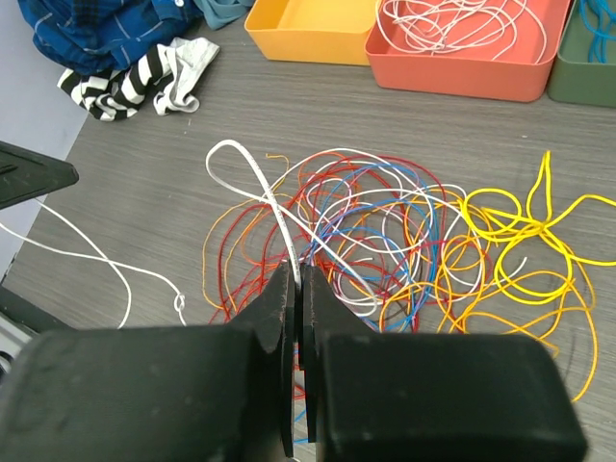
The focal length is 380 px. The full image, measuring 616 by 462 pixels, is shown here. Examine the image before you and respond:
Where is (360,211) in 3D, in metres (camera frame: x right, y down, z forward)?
(0.055, -0.021, 0.408)

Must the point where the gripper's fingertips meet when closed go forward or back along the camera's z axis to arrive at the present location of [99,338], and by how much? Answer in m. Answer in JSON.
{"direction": "back", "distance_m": 0.115}

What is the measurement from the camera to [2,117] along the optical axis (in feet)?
2.01

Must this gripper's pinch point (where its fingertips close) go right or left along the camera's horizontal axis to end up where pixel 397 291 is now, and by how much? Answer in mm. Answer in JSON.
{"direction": "right", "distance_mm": 88}

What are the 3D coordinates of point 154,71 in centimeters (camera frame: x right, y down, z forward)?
(-23.1, -23.7, 55.8)

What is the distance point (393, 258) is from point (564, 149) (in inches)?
7.54

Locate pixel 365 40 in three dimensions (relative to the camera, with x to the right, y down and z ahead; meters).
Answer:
(0.063, -0.215, 0.425)

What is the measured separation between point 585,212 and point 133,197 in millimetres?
554

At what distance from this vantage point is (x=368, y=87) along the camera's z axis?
1.509ft

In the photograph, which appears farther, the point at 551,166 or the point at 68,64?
the point at 68,64

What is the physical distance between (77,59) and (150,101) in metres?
0.11

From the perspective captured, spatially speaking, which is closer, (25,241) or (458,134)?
(458,134)

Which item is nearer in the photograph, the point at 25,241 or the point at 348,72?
the point at 348,72

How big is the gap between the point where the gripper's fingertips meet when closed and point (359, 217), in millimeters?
266

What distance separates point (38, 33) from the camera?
52.8 cm

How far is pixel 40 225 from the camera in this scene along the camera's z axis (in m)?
0.62

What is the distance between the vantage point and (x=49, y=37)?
0.53m

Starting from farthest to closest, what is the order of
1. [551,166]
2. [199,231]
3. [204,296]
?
[199,231]
[204,296]
[551,166]

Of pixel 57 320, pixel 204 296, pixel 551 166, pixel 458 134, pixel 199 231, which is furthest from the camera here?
pixel 57 320

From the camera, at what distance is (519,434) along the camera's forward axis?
0.094 ft

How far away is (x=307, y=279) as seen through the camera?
12.4 cm

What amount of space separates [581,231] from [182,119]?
52.1 centimetres

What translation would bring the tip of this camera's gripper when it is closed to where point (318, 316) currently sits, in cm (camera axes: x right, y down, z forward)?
(0.5, 0.2, -5.9)

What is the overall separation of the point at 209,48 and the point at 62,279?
41.0cm

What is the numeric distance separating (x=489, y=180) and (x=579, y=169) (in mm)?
77

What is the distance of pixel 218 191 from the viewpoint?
0.50m

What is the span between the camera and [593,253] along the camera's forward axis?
0.32m
